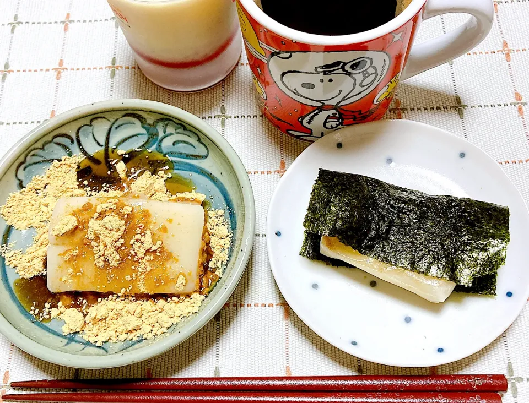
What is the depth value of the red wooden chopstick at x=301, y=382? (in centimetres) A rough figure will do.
Its depth is about 33cm.
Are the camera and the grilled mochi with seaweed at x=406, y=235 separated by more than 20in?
Nope
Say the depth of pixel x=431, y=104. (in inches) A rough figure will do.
Depth: 15in.
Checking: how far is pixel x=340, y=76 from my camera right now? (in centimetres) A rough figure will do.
31cm, roughly.
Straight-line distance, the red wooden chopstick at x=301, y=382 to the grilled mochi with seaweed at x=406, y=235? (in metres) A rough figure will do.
About 0.08m.
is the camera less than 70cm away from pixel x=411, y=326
Yep
